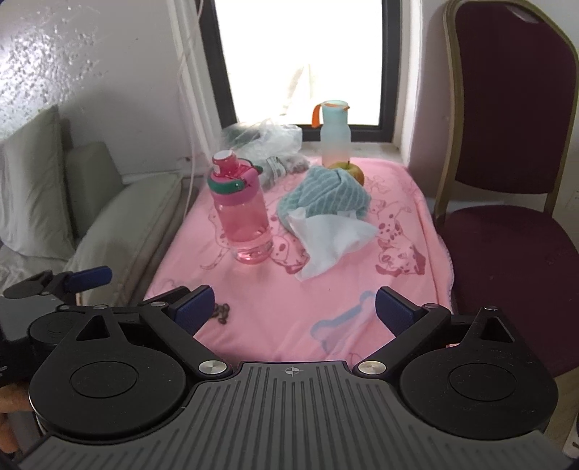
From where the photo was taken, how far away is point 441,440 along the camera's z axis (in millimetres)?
32

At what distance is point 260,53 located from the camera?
595mm

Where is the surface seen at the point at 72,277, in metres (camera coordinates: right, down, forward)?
(-0.193, 0.040, 0.171)

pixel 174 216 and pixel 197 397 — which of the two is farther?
pixel 174 216

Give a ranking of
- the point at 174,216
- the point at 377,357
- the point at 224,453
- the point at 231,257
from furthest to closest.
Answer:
1. the point at 174,216
2. the point at 231,257
3. the point at 377,357
4. the point at 224,453

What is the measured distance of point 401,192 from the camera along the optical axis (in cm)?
54.2

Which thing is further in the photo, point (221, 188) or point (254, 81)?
point (254, 81)

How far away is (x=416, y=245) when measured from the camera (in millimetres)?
432

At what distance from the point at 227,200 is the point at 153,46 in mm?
502

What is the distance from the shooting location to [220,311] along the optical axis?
37.5 cm

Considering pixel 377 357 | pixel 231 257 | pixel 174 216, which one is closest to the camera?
pixel 377 357

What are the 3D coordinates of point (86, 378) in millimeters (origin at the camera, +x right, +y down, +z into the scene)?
(-50, 35, 42)

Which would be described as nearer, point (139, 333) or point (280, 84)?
point (139, 333)

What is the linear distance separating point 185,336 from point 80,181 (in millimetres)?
851

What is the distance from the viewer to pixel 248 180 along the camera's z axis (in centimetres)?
33.4

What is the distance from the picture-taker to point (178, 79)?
1.770 feet

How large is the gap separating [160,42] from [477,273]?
82.5cm

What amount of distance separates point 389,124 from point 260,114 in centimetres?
36.2

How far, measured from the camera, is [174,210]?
59.9 centimetres

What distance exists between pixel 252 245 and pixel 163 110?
477mm

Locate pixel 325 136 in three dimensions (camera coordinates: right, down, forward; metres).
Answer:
(0.061, -0.198, 0.541)

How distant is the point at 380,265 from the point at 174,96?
60.8 centimetres

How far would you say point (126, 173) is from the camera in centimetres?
74.1
